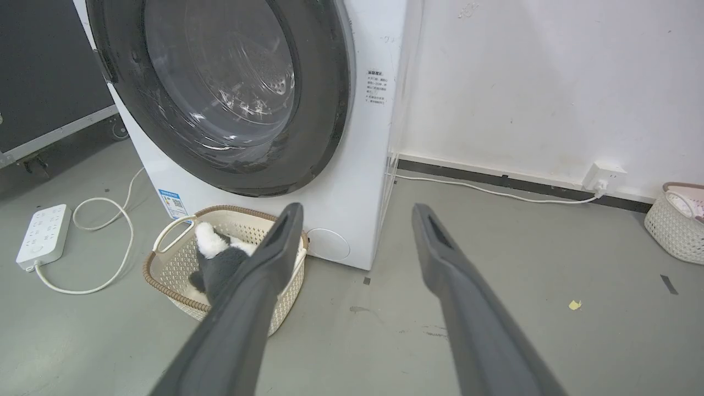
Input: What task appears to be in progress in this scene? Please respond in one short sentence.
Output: A gripper appears to be handling laundry or soft items near a front-loading washing machine.
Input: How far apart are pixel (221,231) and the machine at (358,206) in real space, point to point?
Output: 374 millimeters
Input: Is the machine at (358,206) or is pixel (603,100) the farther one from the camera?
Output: Pixel (603,100)
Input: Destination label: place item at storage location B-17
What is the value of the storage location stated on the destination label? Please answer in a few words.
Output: B-17
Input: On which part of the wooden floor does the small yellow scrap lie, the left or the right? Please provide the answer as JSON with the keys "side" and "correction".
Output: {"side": "right", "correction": "The floor is a smooth grey surface and does not appear to be wooden."}
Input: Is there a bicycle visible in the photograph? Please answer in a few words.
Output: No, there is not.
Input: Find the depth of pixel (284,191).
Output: 520 millimeters
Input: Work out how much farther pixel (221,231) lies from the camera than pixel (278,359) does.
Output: 149 millimeters
